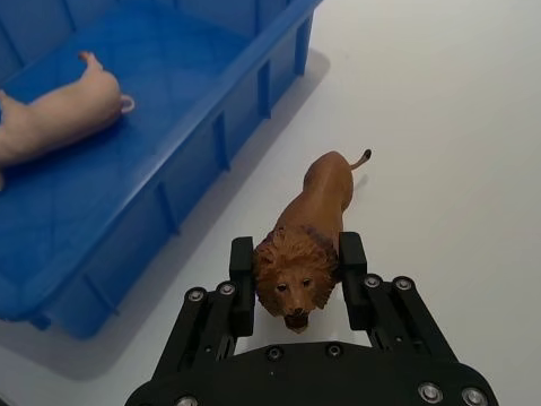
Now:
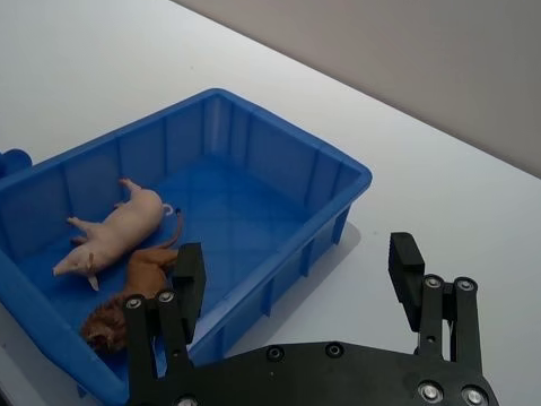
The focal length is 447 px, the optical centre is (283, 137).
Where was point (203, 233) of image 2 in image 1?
[134, 90]
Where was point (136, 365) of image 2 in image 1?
on the gripper
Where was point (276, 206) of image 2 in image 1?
[221, 45]
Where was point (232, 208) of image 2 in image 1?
[166, 56]
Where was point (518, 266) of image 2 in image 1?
[517, 66]
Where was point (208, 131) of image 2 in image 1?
out of view
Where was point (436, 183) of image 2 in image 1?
out of view
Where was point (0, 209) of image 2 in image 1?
out of view
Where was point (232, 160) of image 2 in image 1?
[157, 0]
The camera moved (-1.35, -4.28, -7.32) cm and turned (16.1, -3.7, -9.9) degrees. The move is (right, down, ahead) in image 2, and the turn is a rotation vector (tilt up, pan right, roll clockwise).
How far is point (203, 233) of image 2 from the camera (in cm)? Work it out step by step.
In image 1: (134, 90)
Lens distortion: small
Corrected for the turn = (134, 90) rotated by (-16.1, 3.7, 9.9) degrees = (164, 193)
Shift in y = 193 - 233 = -40 px
Pixels from centre = 193 - 137 = 56 px
Depth = (focal length * move down - pixels from centre * move ahead) / shift = (447 * (-4.28) - 56 * (-7.32)) / (-40) = (-1913.16 - (-409.92)) / (-40) = -1503.24 / (-40) = 37.6 cm
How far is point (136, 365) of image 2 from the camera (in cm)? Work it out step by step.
In image 1: it moves with the camera, so can't triangulate
Depth: about 12.7 cm
